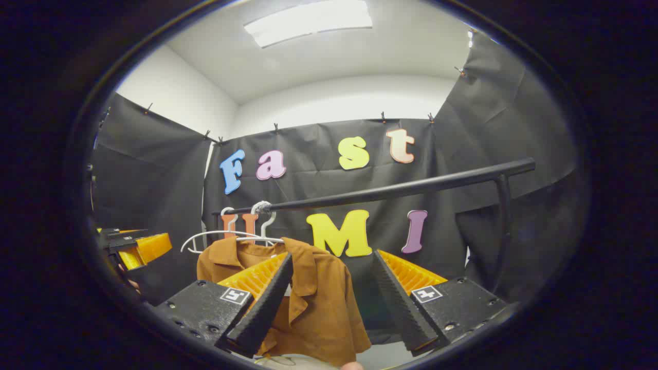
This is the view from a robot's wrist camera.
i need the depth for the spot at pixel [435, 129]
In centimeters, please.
Roughly 115.5 cm.
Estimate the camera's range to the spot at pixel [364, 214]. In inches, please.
Depth: 37.0 in.
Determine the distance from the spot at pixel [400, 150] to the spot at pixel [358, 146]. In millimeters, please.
The distance is about 316 mm.
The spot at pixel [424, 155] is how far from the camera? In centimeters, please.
Maybe 108.8 cm.
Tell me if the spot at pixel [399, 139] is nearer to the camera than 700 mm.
no
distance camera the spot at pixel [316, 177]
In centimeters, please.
I'd estimate 102.2 cm.
